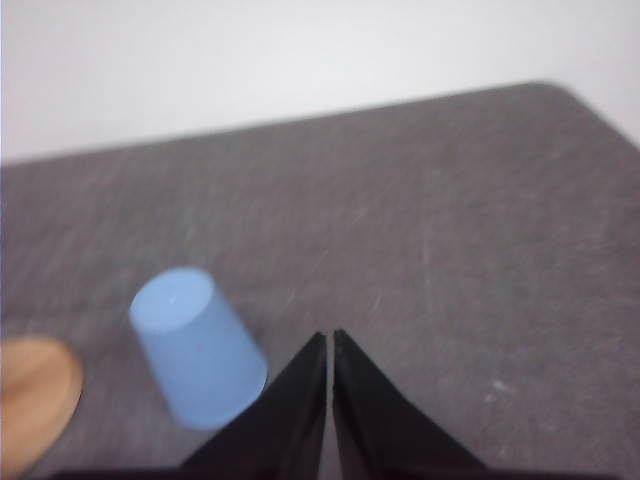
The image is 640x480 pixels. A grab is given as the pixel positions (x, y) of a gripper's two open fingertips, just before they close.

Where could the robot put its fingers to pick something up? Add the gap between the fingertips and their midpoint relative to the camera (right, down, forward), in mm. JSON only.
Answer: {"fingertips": [[131, 363], [244, 303]], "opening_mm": 86, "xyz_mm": [-100, 68, 328]}

